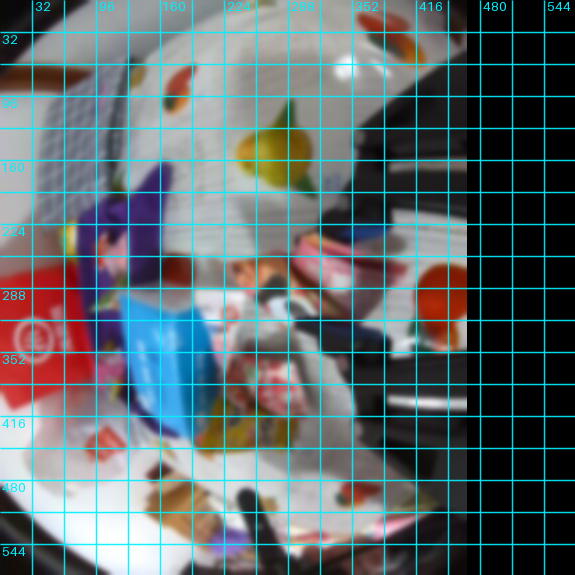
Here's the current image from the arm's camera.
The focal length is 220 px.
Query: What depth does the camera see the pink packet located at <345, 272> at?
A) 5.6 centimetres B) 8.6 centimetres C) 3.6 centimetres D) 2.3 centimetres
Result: B)
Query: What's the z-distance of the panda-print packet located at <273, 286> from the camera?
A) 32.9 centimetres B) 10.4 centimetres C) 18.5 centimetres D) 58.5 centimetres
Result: B)
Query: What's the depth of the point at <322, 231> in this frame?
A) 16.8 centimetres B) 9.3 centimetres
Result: B)
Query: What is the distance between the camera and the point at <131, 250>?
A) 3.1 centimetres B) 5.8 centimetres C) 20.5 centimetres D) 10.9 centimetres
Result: C)
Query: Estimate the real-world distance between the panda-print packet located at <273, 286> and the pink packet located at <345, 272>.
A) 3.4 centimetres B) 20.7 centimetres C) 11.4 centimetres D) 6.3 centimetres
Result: A)
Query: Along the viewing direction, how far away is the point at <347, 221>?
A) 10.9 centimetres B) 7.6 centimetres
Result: B)
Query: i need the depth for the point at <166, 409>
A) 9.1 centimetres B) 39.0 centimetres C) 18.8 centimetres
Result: C)
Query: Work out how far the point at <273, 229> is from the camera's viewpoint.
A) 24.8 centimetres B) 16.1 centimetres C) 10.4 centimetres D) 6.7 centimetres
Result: B)
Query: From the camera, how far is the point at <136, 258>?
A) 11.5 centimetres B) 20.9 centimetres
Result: B)
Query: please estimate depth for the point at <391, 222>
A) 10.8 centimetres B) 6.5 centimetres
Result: B)
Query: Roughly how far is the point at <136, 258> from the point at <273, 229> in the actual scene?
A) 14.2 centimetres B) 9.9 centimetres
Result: A)
